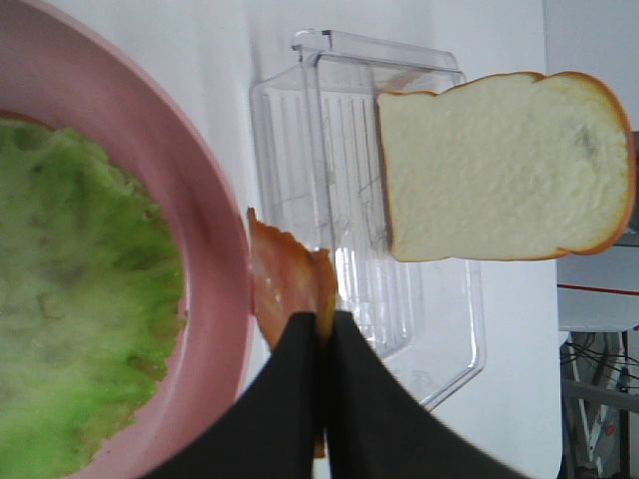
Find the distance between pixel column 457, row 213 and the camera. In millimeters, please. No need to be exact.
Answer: Approx. 285 millimetres.
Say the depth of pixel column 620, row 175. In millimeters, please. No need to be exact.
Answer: Approx. 238 millimetres.
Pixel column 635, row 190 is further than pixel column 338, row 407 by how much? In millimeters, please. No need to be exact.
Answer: Approx. 154 millimetres.
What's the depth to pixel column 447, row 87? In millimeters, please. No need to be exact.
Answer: Approx. 288 millimetres.
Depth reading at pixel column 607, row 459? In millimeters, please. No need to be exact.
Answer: Approx. 2564 millimetres.
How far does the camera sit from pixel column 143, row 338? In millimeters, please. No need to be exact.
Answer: Approx. 177 millimetres.
